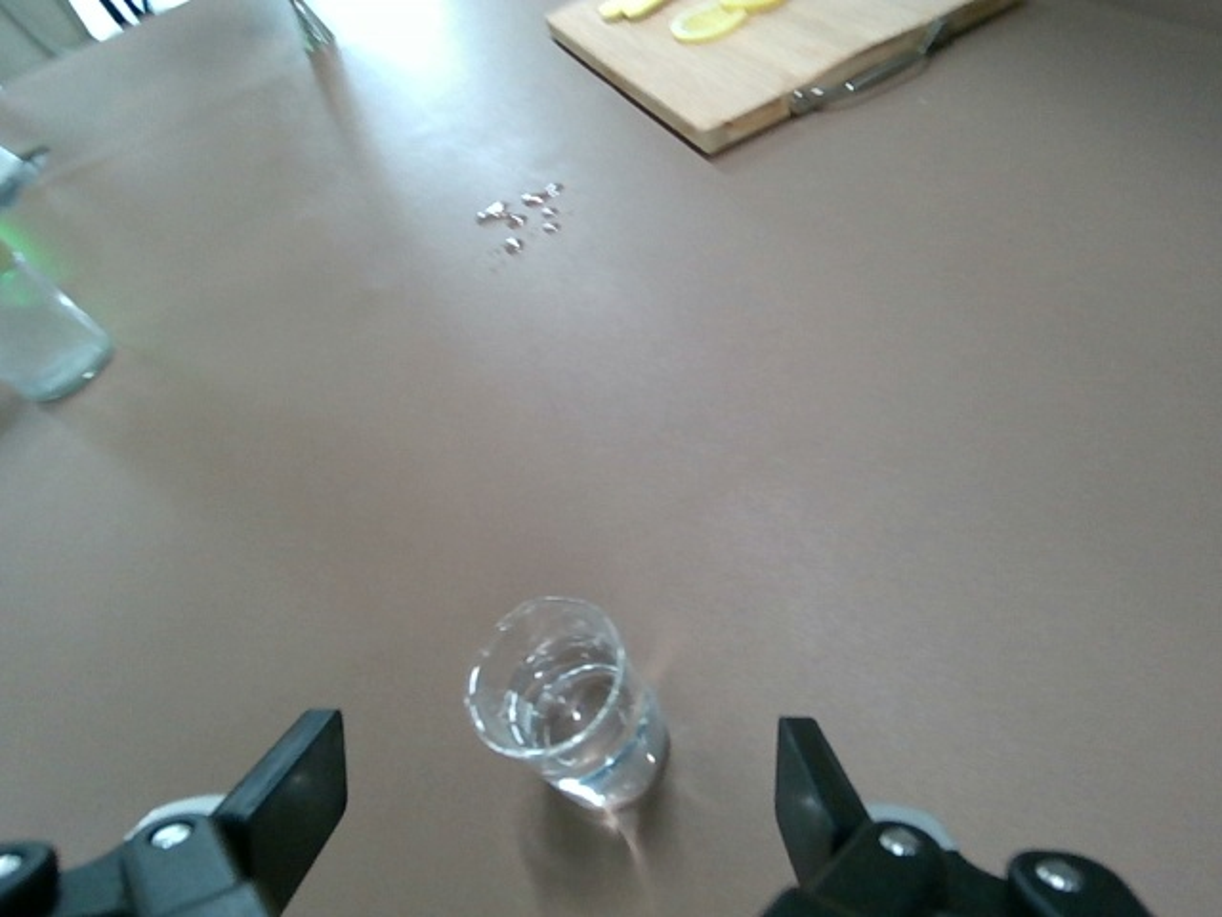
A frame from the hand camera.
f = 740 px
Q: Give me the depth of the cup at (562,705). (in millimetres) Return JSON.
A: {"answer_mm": 251}
